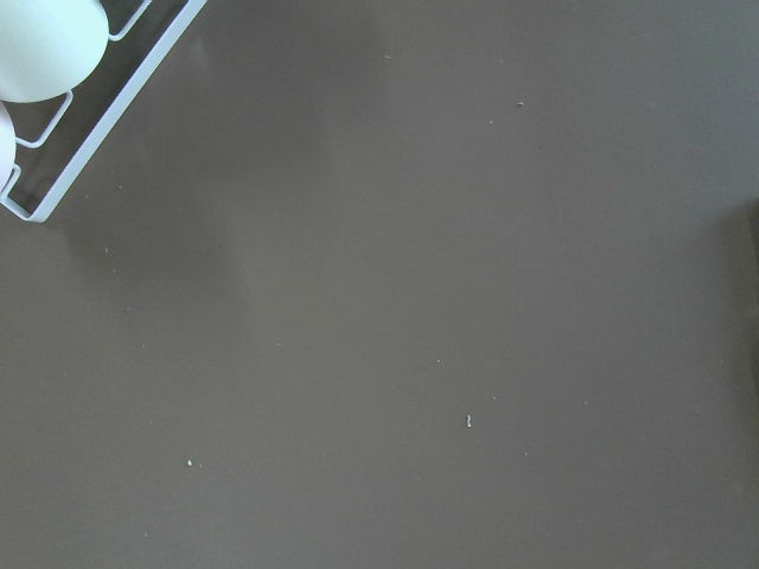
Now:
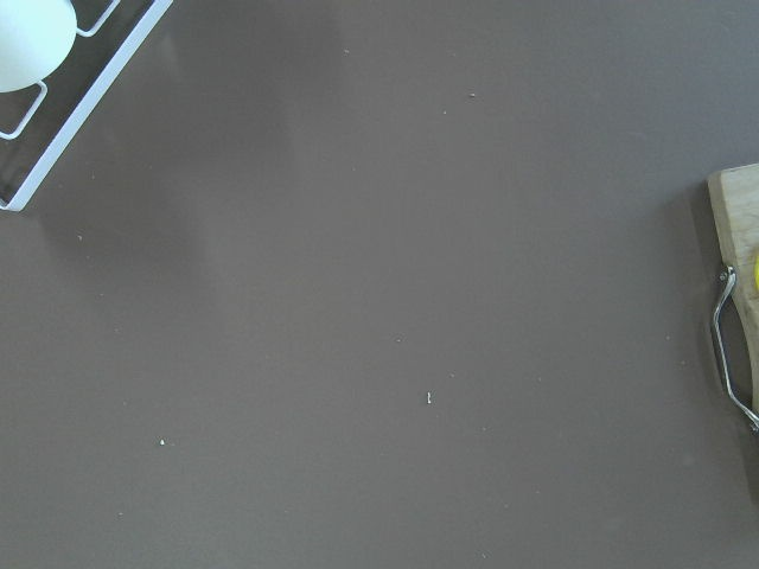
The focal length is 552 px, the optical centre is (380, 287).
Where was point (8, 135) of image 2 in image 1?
[32, 144]
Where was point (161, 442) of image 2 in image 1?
[189, 463]
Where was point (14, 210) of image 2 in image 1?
[38, 221]
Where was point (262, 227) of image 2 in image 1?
[296, 240]
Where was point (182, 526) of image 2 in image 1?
[209, 551]
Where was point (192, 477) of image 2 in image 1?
[221, 500]
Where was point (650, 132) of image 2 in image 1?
[706, 144]
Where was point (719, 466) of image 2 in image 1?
out of view
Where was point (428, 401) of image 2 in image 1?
[468, 424]
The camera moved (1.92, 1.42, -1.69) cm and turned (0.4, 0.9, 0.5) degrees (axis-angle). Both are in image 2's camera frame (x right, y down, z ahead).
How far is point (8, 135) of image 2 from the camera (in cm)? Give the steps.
Match in image 1: (32, 144)
Lens distortion: small
With the camera's turn undone = (32, 144) rotated by (-0.4, -0.9, -0.5) degrees = (19, 150)
Parallax in y = 150 - 135 = 15 px
Pixels from centre = 150 - 287 = -137 px
Depth = (focal length × move down - pixels from centre × move ahead) / parallax = (552 × 1.42 - (-137) × (-1.69)) / 15 = (783.84 - 231.53) / 15 = 552.31 / 15 = 36.8 cm
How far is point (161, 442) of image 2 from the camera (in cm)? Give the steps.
Match in image 1: (189, 463)
Lens distortion: small
With the camera's turn undone = (189, 463) rotated by (-0.4, -0.9, -0.5) degrees = (180, 470)
Parallax in y = 470 - 442 = 28 px
Pixels from centre = 470 - 287 = 183 px
Depth = (focal length × move down - pixels from centre × move ahead) / parallax = (552 × 1.42 - 183 × (-1.69)) / 28 = (783.84 - (-309.27)) / 28 = 1093.11 / 28 = 39.0 cm
